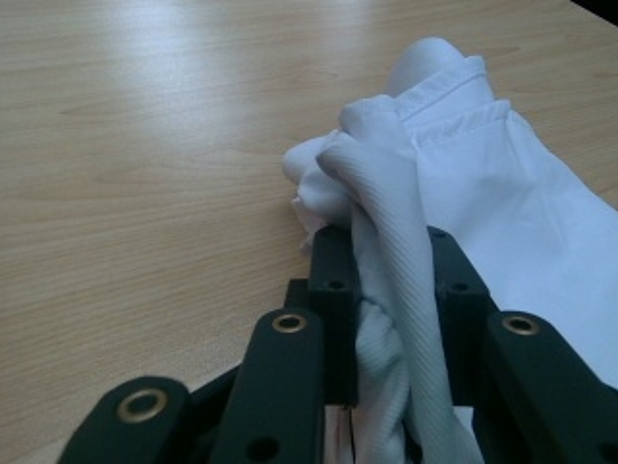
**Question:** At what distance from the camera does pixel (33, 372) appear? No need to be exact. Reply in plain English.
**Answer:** Relative to the camera, pixel (33, 372) sits at a depth of 14 cm.

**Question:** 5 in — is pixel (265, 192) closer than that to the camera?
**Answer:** Nope.

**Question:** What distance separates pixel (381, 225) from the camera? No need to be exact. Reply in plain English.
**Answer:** The range from the camera to pixel (381, 225) is 8 cm.

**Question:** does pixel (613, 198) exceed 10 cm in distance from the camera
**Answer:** Yep.

